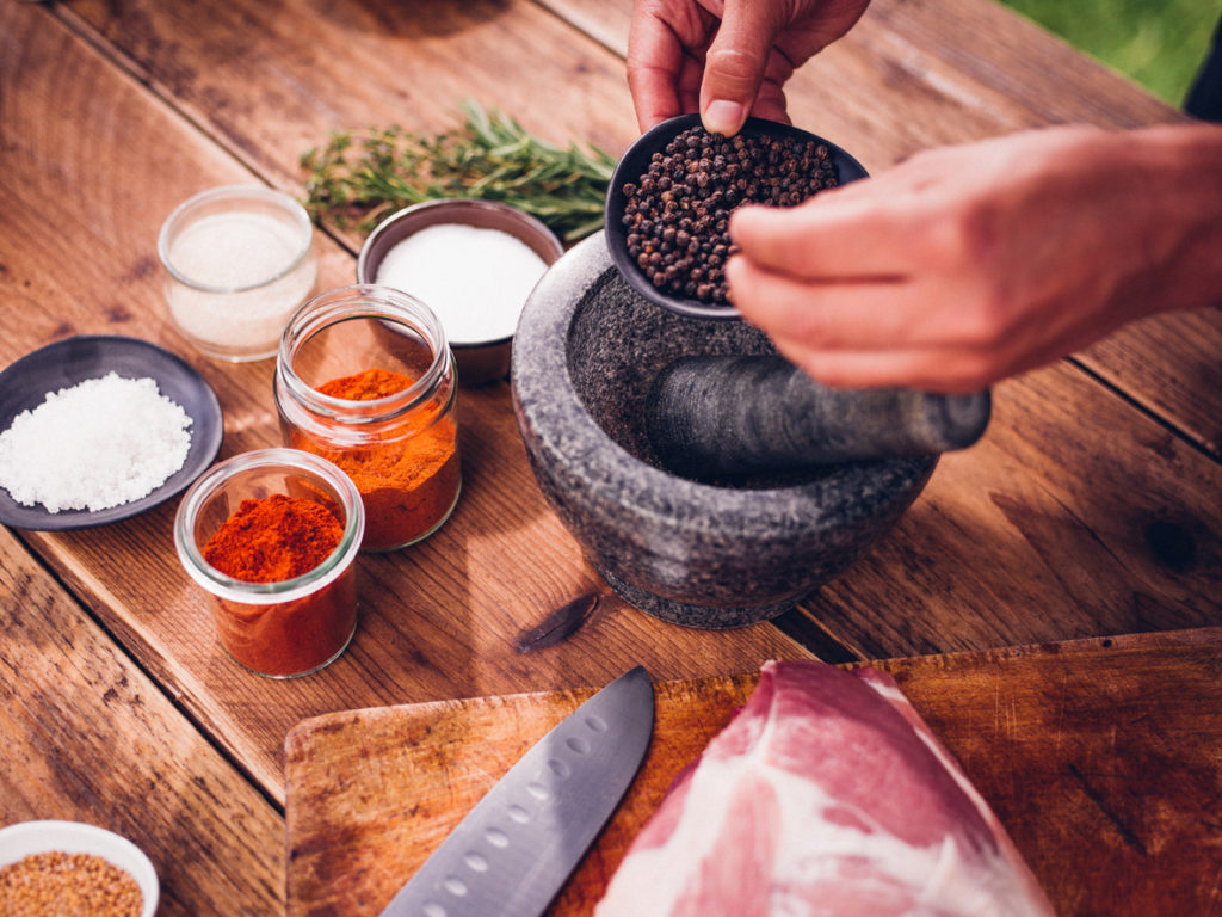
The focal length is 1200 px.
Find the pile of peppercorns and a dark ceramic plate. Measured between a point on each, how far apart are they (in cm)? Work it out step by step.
Pile of peppercorns: at (709, 198), depth ≈ 43.4 cm
Dark ceramic plate: at (640, 168), depth ≈ 44.8 cm
Difference in the image plane ≈ 2.8 cm
Depth difference = 44.8 - 43.4 = 1.4 cm
Distance = √(difference in the image plane² + depth difference²) = √(2.8² + 1.4²) = 3.1 cm
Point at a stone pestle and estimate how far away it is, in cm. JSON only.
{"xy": [792, 417], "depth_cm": 41.3}
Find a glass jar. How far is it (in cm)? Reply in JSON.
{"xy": [374, 406], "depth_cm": 44.5}
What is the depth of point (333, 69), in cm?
63.7
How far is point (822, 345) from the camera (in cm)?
35.4
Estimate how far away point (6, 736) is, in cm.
44.9
